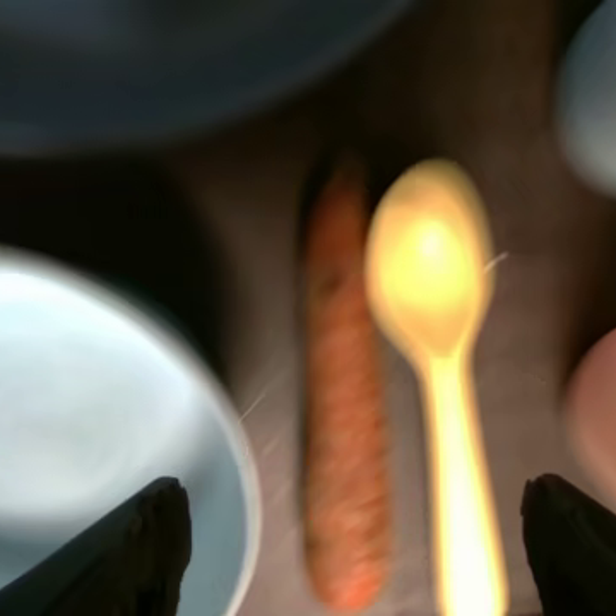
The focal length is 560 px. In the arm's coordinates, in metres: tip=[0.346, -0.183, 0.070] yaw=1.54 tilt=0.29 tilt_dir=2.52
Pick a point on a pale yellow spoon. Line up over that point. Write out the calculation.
Pale yellow spoon: pixel (428, 247)
Spot straight below the gripper: (314, 393)
Offset right in the picture ~ 0.032 m
Offset up in the picture ~ 0.037 m
Picture right, in the arm's axes = (cos(yaw), sin(yaw)) = (cos(1.54), sin(1.54)) = (0.031, 1.000)
Picture up, in the arm's axes = (-sin(yaw), cos(yaw)) = (-1.000, 0.031)
Move = offset right * picture right + offset up * picture up = 0.032 * (0.031, 1.000) + 0.037 * (-1.000, 0.031) = (-0.036, 0.033) m
Target = tip + move = (0.346, -0.183) + (-0.036, 0.033) = (0.310, -0.150) m
Distance to move = sqrt((-0.036)**2 + 0.033**2) = 0.049 m
Lined up already (within 0.02 m)? 0.049 >= 0.02, so no
